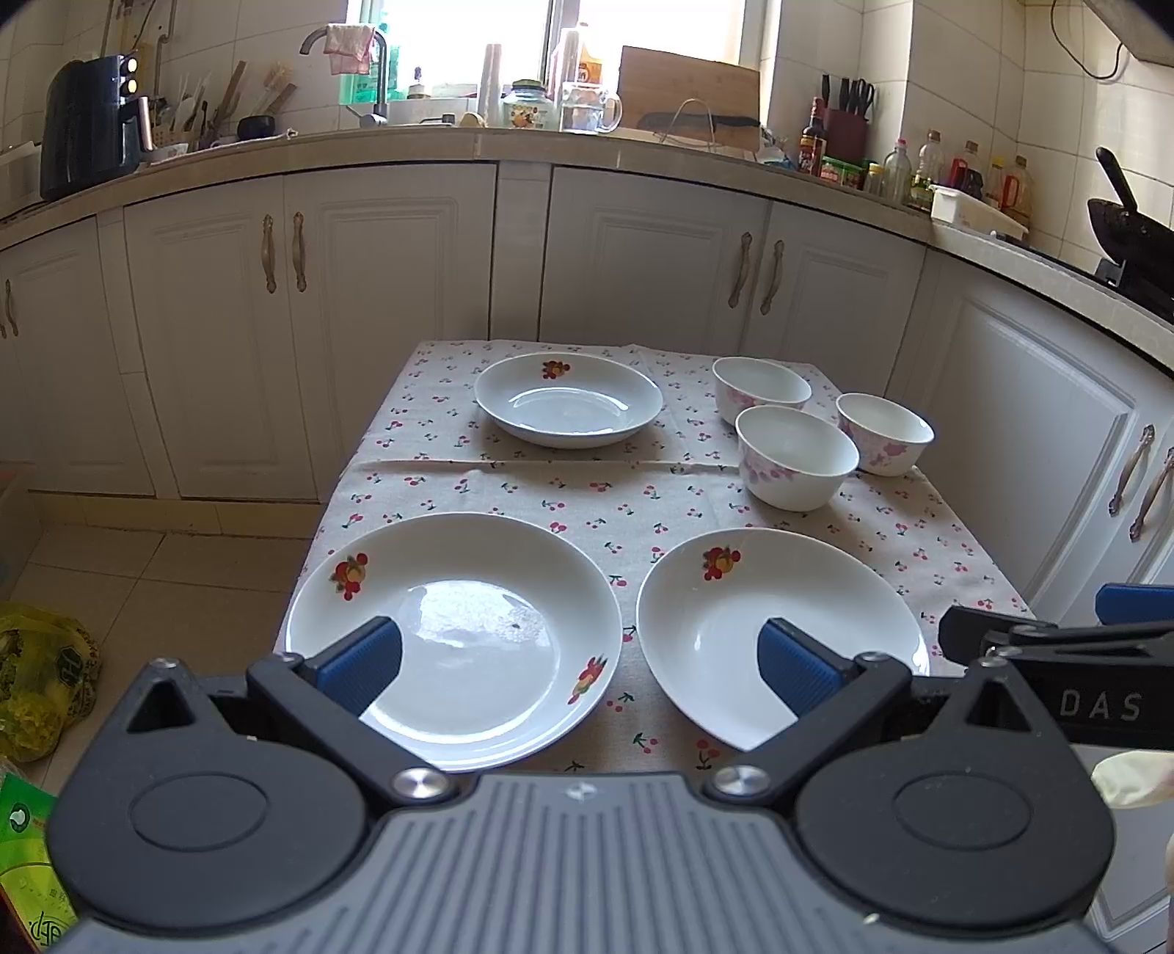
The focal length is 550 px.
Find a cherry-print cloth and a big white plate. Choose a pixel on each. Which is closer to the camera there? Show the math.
Cherry-print cloth: at (625, 501), depth ≈ 43.6 cm
Big white plate: at (548, 398), depth ≈ 57.1 cm
Compare the depths: 43.6 < 57.1
Answer: cherry-print cloth
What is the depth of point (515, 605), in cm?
32.5
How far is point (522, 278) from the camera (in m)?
0.879
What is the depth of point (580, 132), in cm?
70.6
